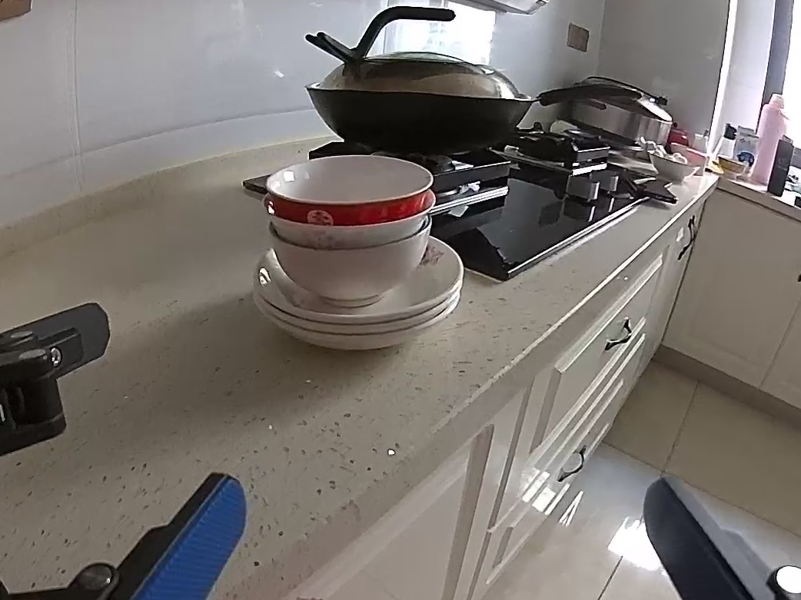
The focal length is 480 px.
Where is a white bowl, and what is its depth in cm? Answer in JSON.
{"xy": [350, 277], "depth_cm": 27.5}
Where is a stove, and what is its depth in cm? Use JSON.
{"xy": [508, 208], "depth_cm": 59.4}
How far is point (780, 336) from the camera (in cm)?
130.8
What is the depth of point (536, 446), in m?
0.580
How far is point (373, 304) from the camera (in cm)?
30.3
